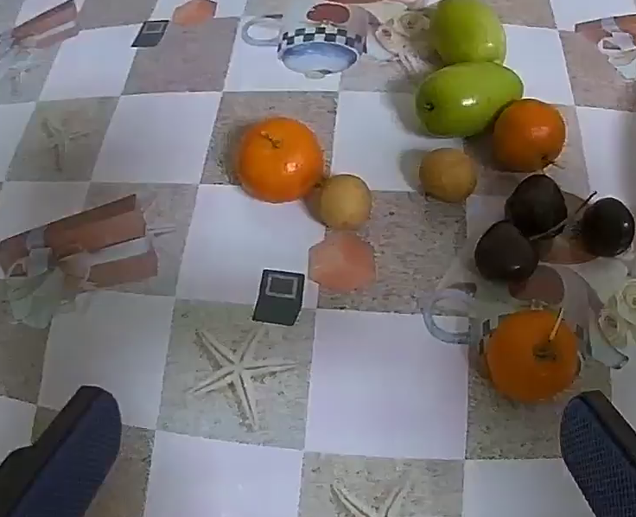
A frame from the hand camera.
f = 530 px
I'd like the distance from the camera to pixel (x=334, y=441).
213 millimeters

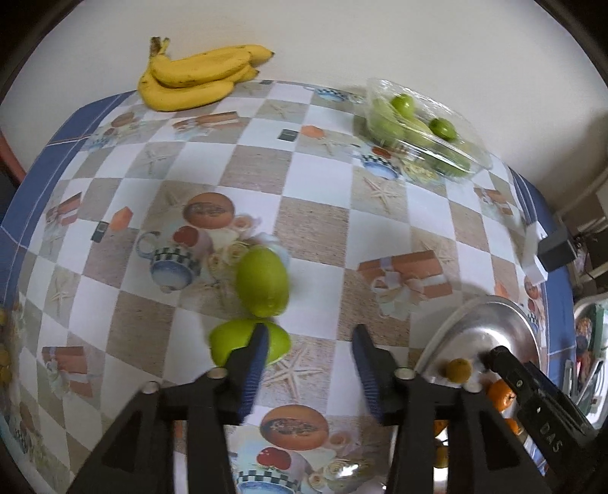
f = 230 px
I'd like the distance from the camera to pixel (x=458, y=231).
238 millimeters

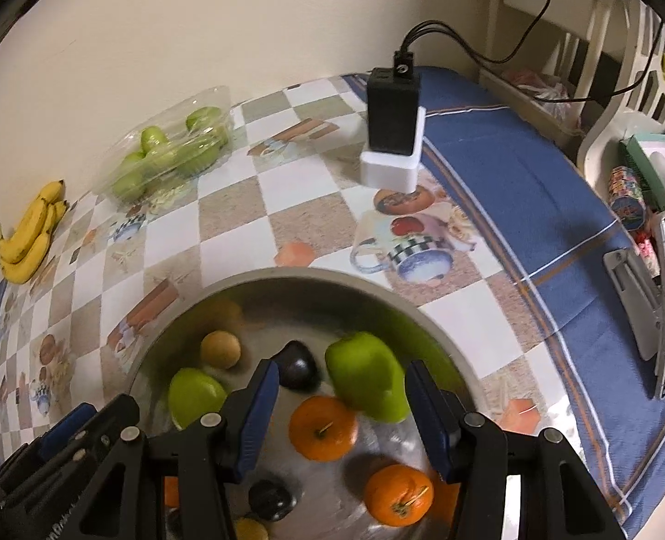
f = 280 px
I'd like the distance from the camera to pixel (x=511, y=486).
112 millimeters

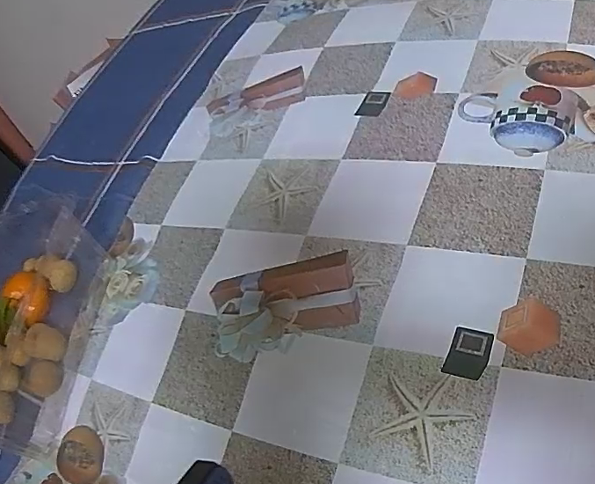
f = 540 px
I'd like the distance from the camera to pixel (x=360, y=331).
278 millimeters

